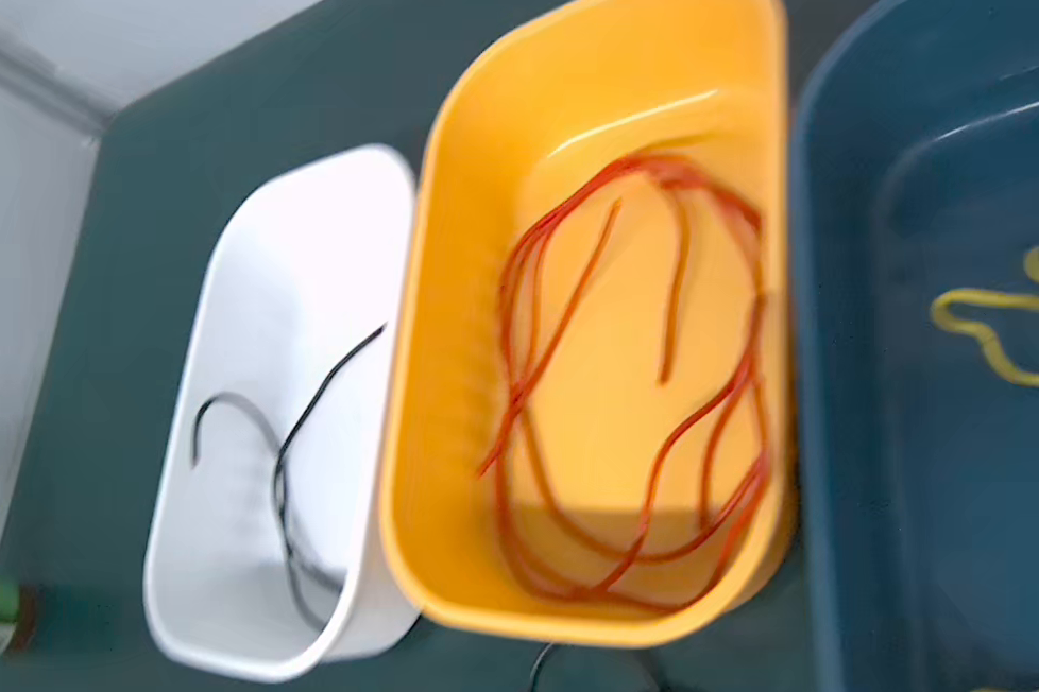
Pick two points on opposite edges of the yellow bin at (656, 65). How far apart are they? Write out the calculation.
Actual size: about 24.7 cm
Opposite edges: (577, 0), (590, 643)
Apparent size = sqrt((590 - 577)^2 + (643 - 0)^2) = 643 px
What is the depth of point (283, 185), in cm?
40.5
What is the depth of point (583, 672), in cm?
30.2
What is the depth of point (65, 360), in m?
0.67
